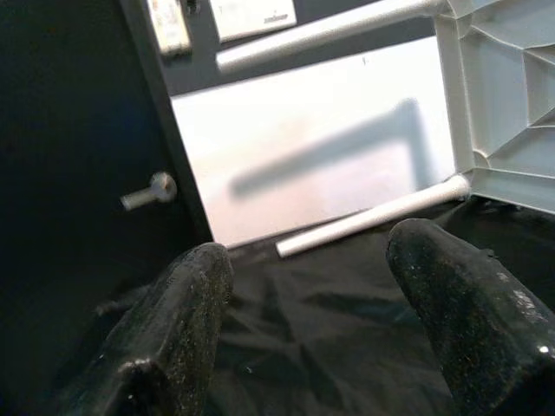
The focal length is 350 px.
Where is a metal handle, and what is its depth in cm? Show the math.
Position in the image: (149, 191)
Edges: (128, 211), (173, 180)
Apparent size = sqrt((173 - 128)^2 + (211 - 180)^2) = 55 px
Real size ≈ 12.8 cm
Distance = focal length * real size / apparent size = 350 * 12.8 / 55 = 81.5 cm
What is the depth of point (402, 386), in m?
0.315
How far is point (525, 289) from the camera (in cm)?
6.5
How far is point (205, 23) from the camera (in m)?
0.654
